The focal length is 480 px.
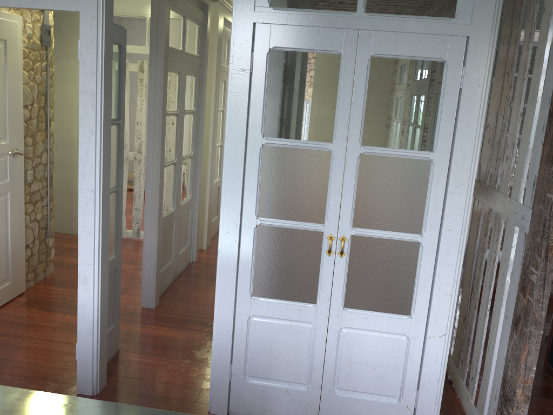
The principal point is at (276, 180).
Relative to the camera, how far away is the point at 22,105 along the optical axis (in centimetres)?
385

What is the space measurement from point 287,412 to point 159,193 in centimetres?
194

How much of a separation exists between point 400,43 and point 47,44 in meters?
3.15

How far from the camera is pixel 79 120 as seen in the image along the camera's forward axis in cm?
256

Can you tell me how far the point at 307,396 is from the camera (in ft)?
8.79

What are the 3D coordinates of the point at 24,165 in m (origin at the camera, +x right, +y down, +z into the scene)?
(-2.10, -0.13, 3.99)

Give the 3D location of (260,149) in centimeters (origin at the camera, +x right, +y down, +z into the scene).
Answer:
(-9, -16, 249)

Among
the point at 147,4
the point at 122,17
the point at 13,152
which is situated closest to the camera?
the point at 13,152

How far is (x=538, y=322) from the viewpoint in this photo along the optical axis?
2.18 m

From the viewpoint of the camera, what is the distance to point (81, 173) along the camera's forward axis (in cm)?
261

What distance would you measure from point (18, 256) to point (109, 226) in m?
1.71

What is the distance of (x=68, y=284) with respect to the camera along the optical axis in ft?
14.3

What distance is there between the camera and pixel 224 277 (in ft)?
8.57

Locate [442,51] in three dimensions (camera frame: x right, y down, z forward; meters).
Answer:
(0.80, -0.62, 2.30)

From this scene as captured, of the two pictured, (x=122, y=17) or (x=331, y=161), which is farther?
(x=122, y=17)

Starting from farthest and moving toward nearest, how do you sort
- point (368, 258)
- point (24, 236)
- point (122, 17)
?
point (122, 17) → point (24, 236) → point (368, 258)

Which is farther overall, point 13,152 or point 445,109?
point 13,152

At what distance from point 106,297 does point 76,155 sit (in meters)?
3.25

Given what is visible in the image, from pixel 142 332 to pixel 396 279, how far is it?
6.79 feet

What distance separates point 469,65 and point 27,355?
127 inches

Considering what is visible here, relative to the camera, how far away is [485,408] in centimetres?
264

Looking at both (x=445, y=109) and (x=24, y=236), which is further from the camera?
(x=24, y=236)

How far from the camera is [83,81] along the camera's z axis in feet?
8.28
